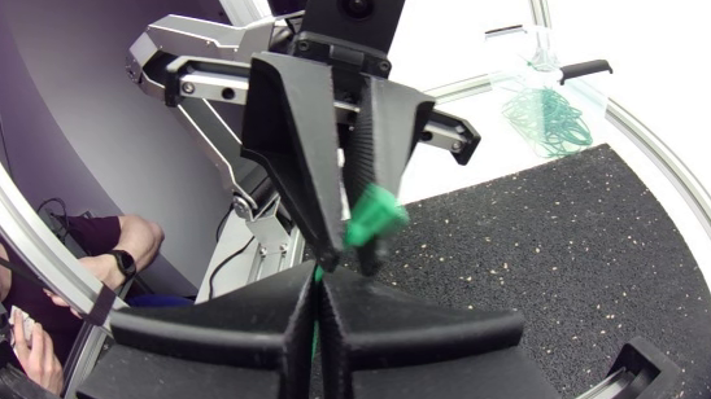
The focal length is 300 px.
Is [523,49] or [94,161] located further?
[94,161]

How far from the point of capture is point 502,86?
503mm

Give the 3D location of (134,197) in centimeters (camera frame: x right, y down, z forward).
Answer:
(-109.4, 0.0, 117.0)

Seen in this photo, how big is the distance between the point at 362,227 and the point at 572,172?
47.8cm

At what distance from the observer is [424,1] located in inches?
23.02

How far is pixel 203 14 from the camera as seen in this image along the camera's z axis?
2077mm

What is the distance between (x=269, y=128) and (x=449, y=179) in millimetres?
431

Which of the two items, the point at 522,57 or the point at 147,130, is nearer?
the point at 522,57

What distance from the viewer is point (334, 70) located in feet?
0.42

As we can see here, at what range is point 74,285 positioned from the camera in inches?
5.28

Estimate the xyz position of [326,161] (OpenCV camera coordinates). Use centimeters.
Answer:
(-0.8, -1.0, 7.9)

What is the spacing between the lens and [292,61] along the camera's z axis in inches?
3.99

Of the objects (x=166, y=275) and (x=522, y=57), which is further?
(x=166, y=275)

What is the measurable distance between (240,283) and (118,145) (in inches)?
48.75

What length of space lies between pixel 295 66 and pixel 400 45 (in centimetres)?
66.8

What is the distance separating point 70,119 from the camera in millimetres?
827

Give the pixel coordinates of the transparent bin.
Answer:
(549, 100)

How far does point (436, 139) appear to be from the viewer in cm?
15.1
